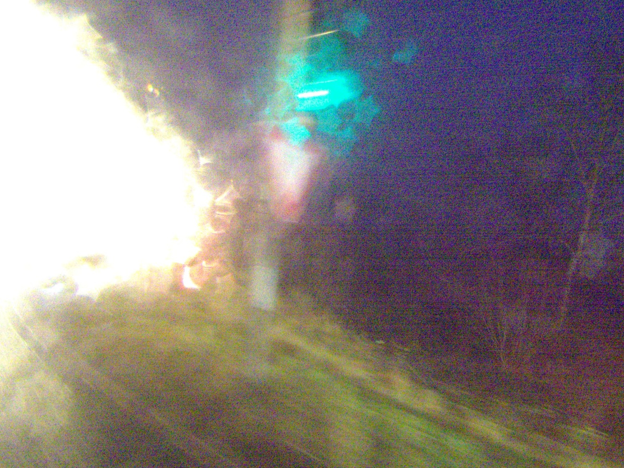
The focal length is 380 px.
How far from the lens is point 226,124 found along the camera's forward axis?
3.13 m

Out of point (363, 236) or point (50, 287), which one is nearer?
point (50, 287)

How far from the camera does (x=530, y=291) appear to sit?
63.7 ft

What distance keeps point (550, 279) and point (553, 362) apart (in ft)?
13.4

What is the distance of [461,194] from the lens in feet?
115

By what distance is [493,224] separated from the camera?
3178 cm

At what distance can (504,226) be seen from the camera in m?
28.4

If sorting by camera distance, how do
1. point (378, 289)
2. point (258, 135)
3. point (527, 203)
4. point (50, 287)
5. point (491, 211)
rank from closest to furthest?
point (258, 135) → point (50, 287) → point (378, 289) → point (527, 203) → point (491, 211)

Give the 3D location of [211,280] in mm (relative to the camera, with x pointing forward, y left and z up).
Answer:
(8808, 2263, -1017)

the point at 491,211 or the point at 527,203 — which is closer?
the point at 527,203

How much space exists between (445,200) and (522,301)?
1708cm

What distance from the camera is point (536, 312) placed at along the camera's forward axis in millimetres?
18810

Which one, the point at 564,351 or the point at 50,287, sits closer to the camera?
the point at 50,287

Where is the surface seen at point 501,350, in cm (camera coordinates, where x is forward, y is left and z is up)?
(1889, -962, -564)

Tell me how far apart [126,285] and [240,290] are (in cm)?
223

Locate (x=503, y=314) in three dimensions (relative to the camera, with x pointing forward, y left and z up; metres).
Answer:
(20.16, -10.33, -4.18)

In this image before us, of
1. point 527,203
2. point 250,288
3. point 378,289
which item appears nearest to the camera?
point 250,288

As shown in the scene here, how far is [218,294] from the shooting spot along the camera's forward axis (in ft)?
24.6

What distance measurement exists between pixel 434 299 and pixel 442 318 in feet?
9.22

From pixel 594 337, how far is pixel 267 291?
20.0 metres

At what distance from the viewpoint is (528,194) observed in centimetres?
2788

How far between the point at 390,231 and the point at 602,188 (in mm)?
16124

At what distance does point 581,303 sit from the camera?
67.0ft
